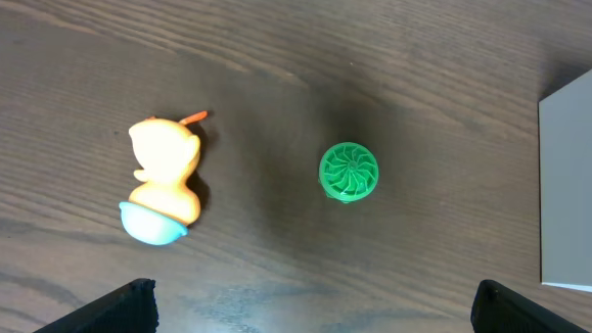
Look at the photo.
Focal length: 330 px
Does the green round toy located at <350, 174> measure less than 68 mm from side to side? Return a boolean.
True

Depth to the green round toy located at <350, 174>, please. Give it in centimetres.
28.2 cm

